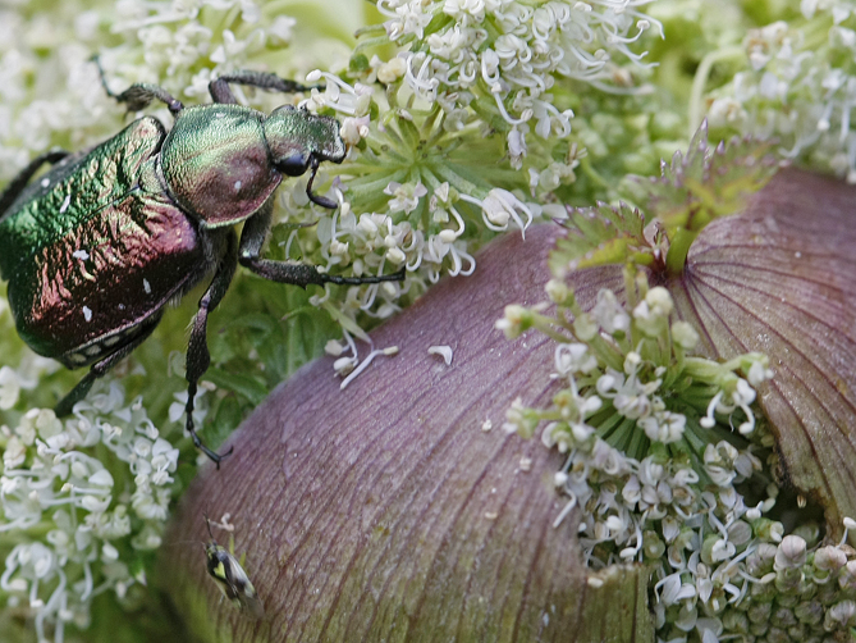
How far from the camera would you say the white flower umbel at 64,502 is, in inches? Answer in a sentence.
The white flower umbel at 64,502 is at a depth of 2.6 in.
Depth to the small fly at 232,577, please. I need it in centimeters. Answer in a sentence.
The depth of the small fly at 232,577 is 6.0 cm.
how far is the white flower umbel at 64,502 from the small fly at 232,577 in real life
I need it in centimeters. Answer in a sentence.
The 3D distance between the small fly at 232,577 and the white flower umbel at 64,502 comes to 1.0 cm.
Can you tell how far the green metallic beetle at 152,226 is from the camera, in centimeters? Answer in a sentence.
Seen from the camera, the green metallic beetle at 152,226 lies at a depth of 6.5 cm.
